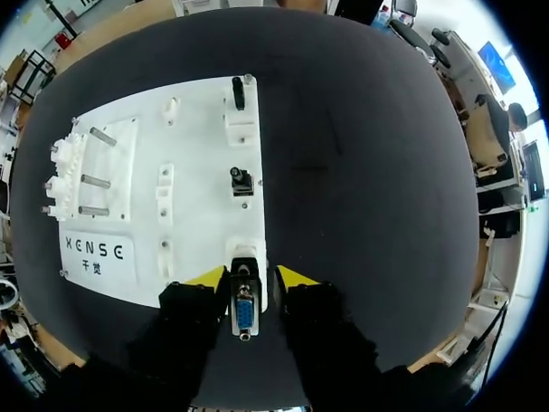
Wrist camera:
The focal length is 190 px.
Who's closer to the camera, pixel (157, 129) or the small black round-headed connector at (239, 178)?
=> The small black round-headed connector at (239, 178) is in front.
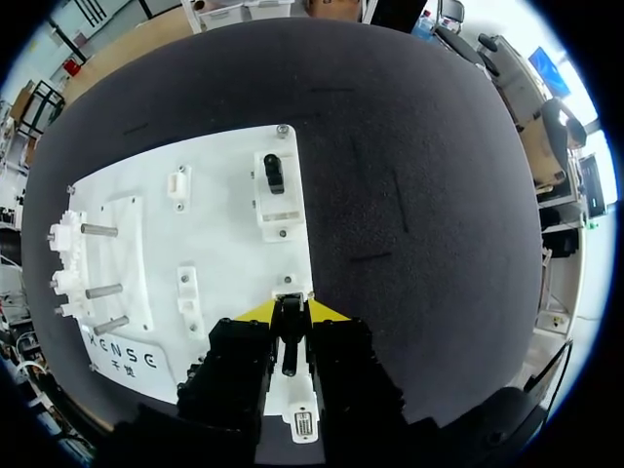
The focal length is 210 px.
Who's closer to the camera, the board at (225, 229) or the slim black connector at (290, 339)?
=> The slim black connector is in front.
